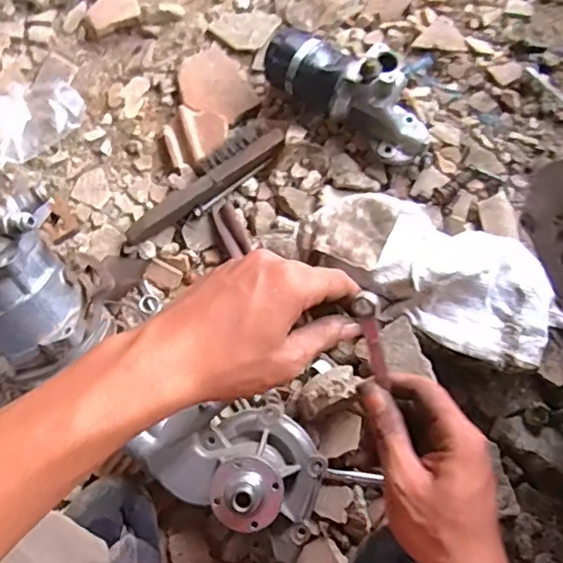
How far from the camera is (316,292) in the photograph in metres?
0.314

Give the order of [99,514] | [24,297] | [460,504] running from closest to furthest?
[460,504] → [24,297] → [99,514]

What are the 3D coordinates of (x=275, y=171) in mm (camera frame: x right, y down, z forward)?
(-8, -144, 748)

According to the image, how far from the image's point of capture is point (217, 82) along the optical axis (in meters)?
0.787

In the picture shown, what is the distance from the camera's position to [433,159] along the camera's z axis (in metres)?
0.753

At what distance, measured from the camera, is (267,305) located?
295 mm

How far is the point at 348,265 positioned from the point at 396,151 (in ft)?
0.604

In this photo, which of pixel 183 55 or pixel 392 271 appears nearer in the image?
pixel 392 271

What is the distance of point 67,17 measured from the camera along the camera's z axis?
804mm

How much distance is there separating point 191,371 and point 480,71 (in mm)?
694

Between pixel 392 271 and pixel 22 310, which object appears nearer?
pixel 22 310

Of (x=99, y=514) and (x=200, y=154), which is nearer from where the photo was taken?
(x=99, y=514)

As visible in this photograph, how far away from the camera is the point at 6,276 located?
1.776 ft

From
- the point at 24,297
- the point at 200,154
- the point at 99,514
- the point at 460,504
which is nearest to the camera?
the point at 460,504

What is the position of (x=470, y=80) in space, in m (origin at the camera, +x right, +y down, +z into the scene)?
(0.263, -0.280, 0.797)

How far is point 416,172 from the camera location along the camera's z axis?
29.71 inches

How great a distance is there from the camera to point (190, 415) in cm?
63.5

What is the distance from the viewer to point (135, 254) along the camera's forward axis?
721mm

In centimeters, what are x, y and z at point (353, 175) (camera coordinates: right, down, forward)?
(9.3, -13.7, 73.8)

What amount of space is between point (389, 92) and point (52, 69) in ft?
1.506

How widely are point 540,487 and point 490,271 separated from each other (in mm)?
257

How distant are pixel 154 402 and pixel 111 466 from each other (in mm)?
437

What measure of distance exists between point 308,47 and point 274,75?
0.180 feet
